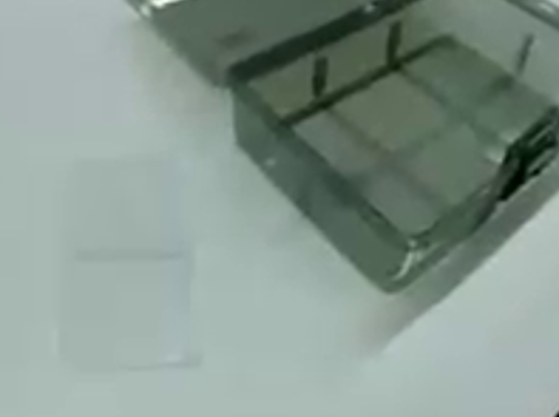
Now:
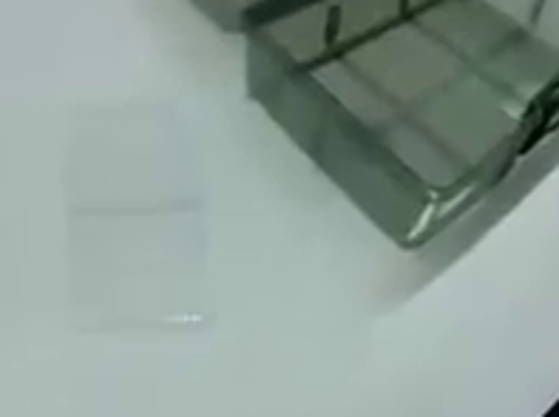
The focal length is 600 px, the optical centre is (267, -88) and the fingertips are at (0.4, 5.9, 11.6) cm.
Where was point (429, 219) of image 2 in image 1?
[411, 265]
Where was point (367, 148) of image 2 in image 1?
[346, 201]
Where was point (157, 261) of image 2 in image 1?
[146, 305]
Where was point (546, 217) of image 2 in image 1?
[527, 258]
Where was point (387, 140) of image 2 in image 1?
[366, 191]
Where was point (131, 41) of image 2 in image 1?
[124, 96]
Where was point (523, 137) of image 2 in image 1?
[503, 184]
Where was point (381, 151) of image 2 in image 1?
[359, 203]
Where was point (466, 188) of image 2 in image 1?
[446, 234]
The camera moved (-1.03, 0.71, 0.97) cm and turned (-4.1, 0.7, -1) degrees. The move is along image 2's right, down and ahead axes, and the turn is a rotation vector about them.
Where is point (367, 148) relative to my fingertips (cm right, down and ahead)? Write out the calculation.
Match in image 1: (346, 201)
Lens distortion: noticeable, but triangulation still works here
Without the rotation = (346, 201) rotated by (4.1, -0.7, 1) degrees = (332, 151)
Disparity in x = 332 − 367 = -35 px
Pixels from centre = 332 − 267 = 65 px
Depth = (focal length × move right − pixels from centre × move ahead) / disparity = (600 × (-1.03) − 65 × 0.97) / (-35) = (-618 − 63.05) / (-35) = -681.05 / (-35) = 19.5 cm
Right of the camera ≈ 3.5 cm
Down from the camera ≈ 8.2 cm
Offset = (right, down, depth) − fingertips = (3.5, 8.2, 19.5) − (0.4, 5.9, 11.6) = (3.1, 2.3, 7.9) cm
Between the fingers? no
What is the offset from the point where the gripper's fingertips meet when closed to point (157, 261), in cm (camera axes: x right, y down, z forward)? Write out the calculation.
Match in image 1: (146, 305)
Lens distortion: too large to triangulate
Depth by eye ≈ 18.7 cm
Right of the camera ≈ -4.0 cm
Down from the camera ≈ 12.6 cm
Offset = (right, down, depth) − fingertips = (-4.0, 12.6, 18.7) − (0.4, 5.9, 11.6) = (-4.4, 6.7, 7.1) cm
Between the fingers? no
